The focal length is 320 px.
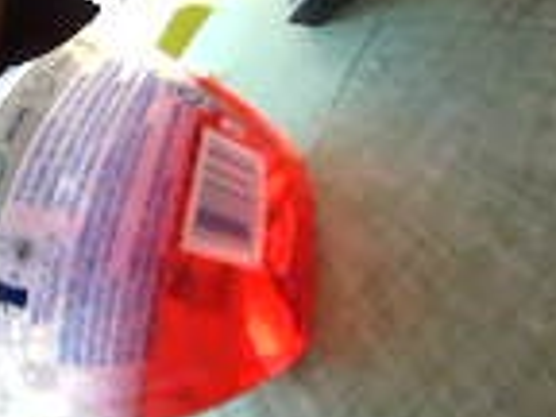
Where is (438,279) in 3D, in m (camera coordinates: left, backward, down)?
(-0.034, -0.062, 0.016)

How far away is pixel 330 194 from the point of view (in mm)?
101

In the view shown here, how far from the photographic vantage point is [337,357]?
0.08 meters

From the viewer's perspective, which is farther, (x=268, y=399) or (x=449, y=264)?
(x=268, y=399)

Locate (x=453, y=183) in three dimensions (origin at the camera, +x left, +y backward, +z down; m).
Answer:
(-0.041, -0.067, -0.006)

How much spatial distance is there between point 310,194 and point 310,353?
5.1 centimetres

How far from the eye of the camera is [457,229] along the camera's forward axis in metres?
0.06

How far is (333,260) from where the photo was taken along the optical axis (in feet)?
0.29

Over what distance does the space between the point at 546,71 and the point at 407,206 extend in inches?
2.00

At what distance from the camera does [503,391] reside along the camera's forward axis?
0.04 m

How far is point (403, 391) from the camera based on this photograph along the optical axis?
0.06 metres

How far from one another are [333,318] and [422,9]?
109mm

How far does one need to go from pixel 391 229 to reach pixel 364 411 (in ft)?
0.15

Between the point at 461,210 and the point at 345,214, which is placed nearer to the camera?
the point at 461,210

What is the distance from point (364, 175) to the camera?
9.2 centimetres

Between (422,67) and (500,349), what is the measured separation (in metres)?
0.08

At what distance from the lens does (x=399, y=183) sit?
0.08m

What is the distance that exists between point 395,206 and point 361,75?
6.0cm

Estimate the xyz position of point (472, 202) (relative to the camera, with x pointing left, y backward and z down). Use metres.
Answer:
(-0.043, -0.061, -0.001)

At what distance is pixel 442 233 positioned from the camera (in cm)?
6.5
